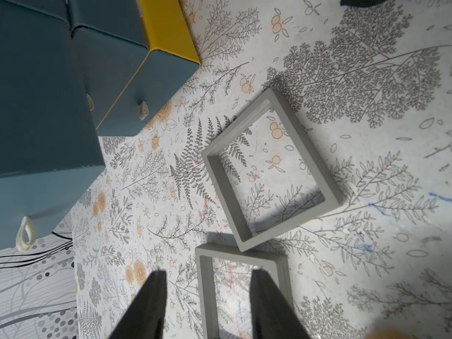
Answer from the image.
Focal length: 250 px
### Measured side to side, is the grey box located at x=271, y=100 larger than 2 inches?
yep

